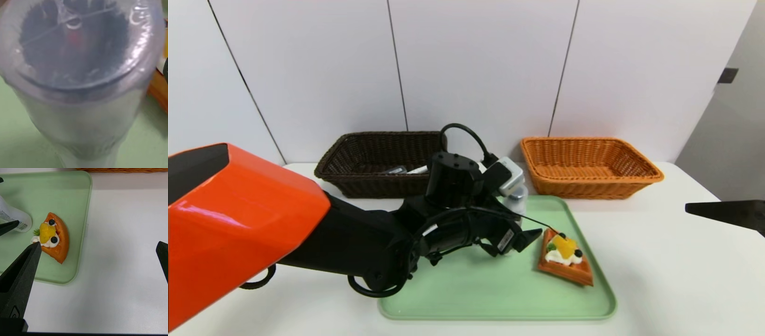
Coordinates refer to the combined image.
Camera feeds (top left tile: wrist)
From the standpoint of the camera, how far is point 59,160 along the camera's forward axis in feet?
0.62

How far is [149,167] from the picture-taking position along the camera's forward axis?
186mm

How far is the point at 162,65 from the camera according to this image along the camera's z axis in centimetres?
17.1

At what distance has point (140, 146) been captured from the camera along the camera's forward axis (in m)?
0.19

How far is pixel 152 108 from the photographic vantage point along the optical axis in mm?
205

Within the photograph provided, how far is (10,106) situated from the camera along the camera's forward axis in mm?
207

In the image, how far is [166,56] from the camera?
0.17 metres
